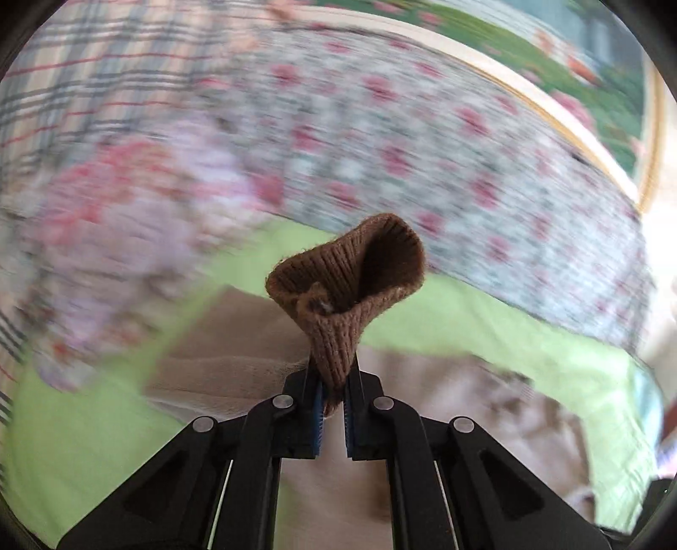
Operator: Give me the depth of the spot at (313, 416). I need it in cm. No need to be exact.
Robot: Looks like 8 centimeters.
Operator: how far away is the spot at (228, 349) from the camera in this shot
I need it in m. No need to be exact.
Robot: About 0.26 meters.
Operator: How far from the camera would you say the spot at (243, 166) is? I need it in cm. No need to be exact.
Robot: Maybe 37 centimeters.
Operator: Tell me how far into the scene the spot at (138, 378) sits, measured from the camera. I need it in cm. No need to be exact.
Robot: About 20 centimeters.
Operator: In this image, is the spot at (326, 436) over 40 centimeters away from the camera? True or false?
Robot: False.
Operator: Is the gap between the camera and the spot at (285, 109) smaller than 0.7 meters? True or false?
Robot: True.
